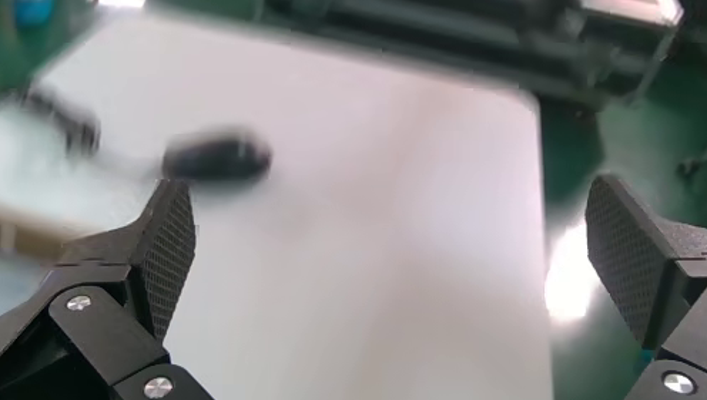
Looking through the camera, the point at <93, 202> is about 57.4 centimetres away.
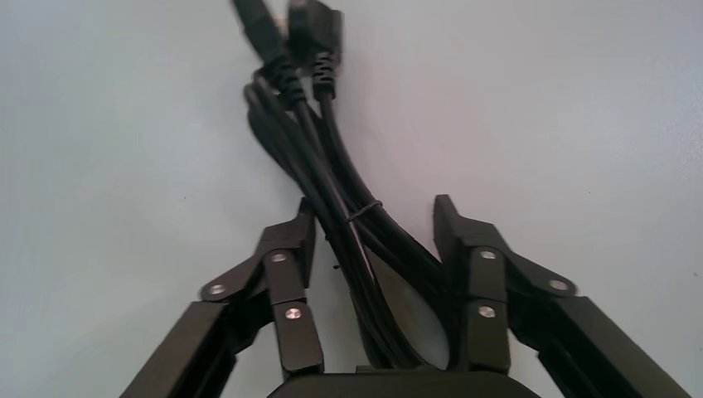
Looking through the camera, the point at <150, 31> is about 23.7 centimetres away.
